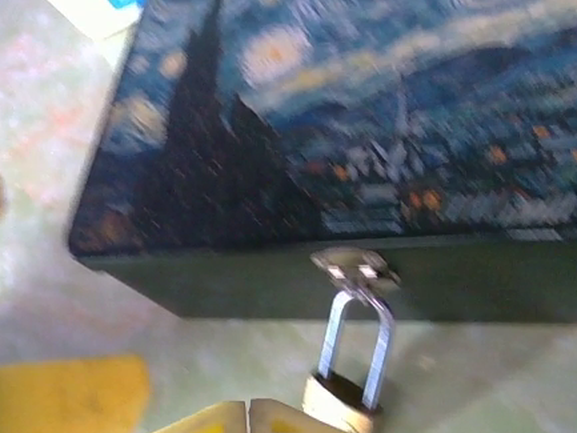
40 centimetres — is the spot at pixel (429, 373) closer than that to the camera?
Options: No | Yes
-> Yes
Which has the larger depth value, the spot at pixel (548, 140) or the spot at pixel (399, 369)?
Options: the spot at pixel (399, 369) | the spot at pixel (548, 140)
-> the spot at pixel (399, 369)
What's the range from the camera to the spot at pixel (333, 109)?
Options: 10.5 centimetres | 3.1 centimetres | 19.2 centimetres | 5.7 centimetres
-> 19.2 centimetres
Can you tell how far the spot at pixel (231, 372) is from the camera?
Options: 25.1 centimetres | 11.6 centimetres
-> 25.1 centimetres
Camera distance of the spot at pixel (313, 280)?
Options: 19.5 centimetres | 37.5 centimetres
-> 19.5 centimetres
